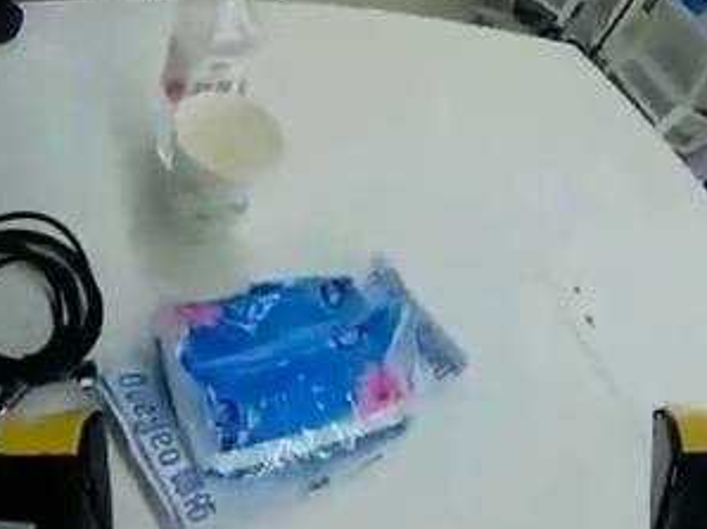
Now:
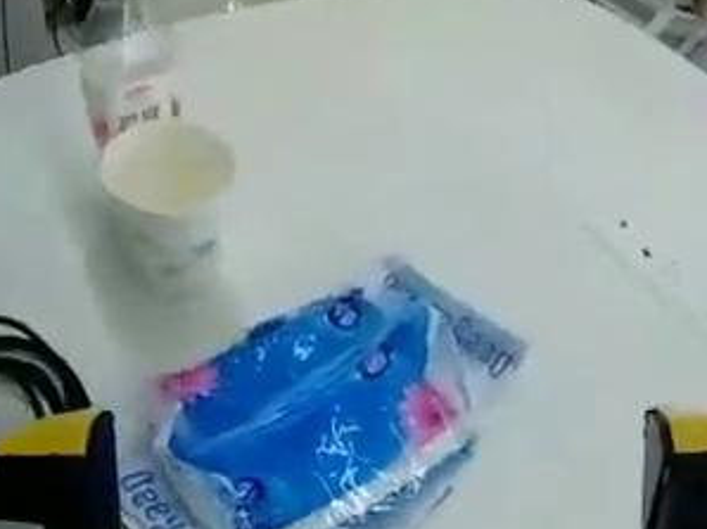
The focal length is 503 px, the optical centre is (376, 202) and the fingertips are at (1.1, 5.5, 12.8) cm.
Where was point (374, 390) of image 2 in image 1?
[342, 359]
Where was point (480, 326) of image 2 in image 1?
[436, 334]
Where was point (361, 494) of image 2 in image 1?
[309, 438]
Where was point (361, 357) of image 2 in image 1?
[338, 331]
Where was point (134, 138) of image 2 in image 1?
[204, 103]
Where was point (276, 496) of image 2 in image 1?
[244, 421]
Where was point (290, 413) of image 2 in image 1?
[273, 359]
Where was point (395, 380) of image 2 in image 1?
[360, 356]
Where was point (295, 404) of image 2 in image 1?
[278, 352]
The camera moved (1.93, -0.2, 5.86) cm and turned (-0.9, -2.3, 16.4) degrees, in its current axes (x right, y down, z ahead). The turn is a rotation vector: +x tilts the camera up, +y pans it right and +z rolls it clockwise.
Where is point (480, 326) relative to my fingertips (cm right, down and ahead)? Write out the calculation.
Match in image 1: (436, 334)
Lens distortion: small
Corrected for the turn = (436, 334) rotated by (0.9, 2.3, -16.4) degrees = (490, 301)
Parallax in y = 301 - 326 = -25 px
Pixels from centre = 301 - 202 = 99 px
Depth = (focal length * move down - pixels from centre * move ahead) / parallax = (503 * (-0.2) - 99 * 5.86) / (-25) = (-100.6 - 580.14) / (-25) = -680.74 / (-25) = 27.2 cm
Right of the camera: about 5.8 cm
Down from the camera: about 7.0 cm
From the fingertips = (right, down, depth) - fingertips = (5.8, 7.0, 27.2) - (1.1, 5.5, 12.8) = (4.7, 1.5, 14.4) cm
Would closing now pinch that exact spot? no
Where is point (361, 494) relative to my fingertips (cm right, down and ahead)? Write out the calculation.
Match in image 1: (309, 438)
Lens distortion: too large to triangulate
Estimated depth: about 19.3 cm
Right of the camera: about -0.7 cm
Down from the camera: about 12.8 cm
From the fingertips = (right, down, depth) - fingertips = (-0.7, 12.8, 19.3) - (1.1, 5.5, 12.8) = (-1.8, 7.3, 6.5) cm
Would closing now pinch that exact spot? no
